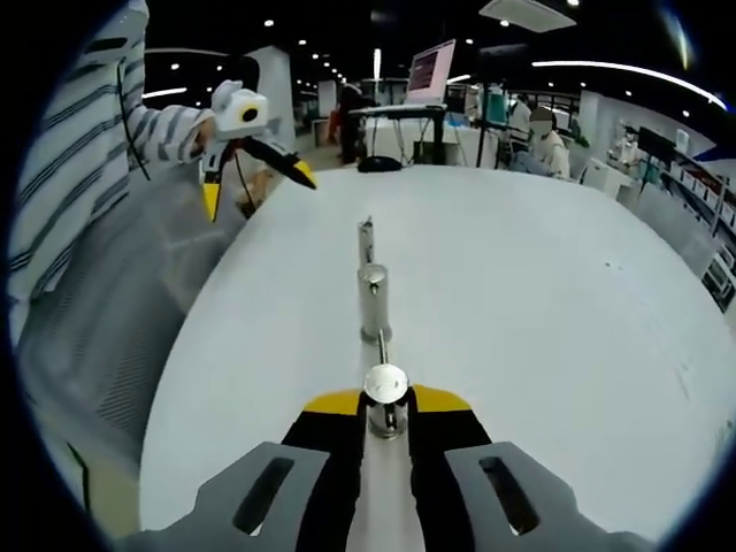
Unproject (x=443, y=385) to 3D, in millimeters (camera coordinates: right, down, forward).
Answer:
(45, 75, 159)

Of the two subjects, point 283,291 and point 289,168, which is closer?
point 283,291

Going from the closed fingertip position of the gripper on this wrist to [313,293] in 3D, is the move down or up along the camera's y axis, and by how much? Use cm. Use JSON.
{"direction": "up", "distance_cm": 4.9}

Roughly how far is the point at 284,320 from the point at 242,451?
0.409 feet

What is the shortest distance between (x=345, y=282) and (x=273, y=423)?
15.4 cm

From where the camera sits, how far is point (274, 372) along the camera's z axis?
0.556ft

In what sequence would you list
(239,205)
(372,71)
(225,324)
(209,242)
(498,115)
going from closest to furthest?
(225,324), (209,242), (239,205), (498,115), (372,71)

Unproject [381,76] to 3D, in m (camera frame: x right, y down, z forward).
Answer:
(0.014, -4.659, 4.116)

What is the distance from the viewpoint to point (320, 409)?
8.5 centimetres

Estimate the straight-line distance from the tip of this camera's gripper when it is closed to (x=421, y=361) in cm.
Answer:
5.8

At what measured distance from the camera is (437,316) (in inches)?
8.27

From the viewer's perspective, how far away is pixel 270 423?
0.448 ft

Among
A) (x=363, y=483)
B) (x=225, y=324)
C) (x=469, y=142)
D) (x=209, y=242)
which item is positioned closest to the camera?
(x=363, y=483)

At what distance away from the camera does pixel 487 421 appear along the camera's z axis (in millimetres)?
134

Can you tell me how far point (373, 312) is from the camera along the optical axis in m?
0.17

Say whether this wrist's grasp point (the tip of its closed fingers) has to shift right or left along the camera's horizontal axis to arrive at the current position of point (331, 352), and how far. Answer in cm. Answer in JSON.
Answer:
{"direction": "left", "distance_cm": 4.3}

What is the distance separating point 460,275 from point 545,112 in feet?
7.51

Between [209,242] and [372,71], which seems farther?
[372,71]

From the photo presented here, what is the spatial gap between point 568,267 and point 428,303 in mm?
217

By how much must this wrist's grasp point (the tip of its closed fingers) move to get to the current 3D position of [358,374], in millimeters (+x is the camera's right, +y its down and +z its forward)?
(-20, 7, 44)

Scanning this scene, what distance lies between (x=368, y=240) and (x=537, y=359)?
0.18 m

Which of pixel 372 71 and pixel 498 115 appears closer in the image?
pixel 498 115

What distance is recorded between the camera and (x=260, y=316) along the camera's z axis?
8.42 inches

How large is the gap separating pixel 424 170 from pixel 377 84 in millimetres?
5528

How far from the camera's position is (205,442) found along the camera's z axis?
11.5cm

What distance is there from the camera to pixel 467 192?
0.45 meters

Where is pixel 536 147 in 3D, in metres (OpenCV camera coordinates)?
(1.403, -1.198, 1.623)
